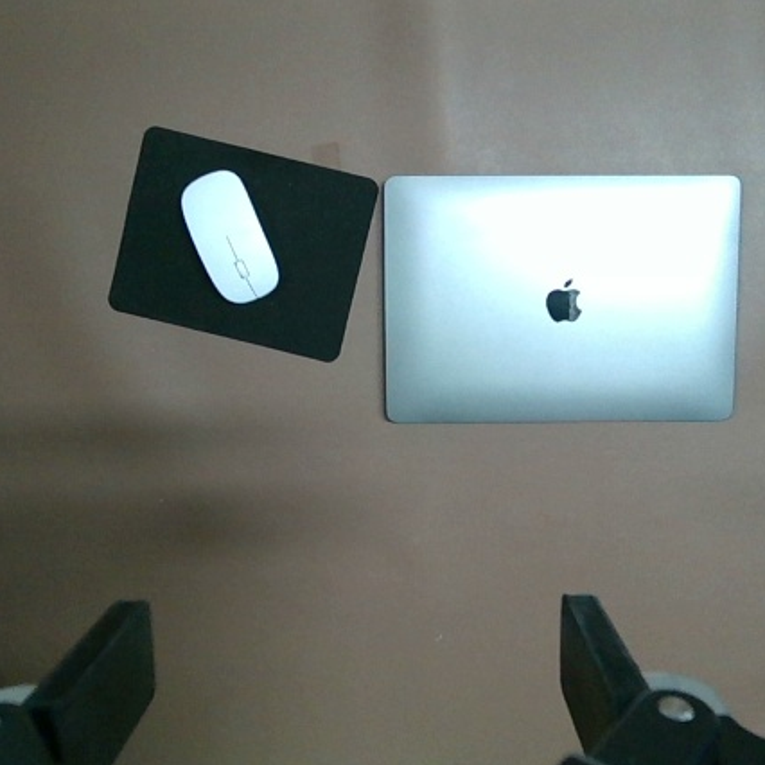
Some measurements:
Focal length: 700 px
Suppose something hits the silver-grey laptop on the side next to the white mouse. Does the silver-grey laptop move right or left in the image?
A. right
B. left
A
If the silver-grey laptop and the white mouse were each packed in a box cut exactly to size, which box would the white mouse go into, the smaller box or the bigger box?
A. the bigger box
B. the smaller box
B
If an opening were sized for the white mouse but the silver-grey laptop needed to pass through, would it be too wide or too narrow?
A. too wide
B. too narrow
B
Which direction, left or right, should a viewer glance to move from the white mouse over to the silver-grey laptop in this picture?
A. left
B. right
B
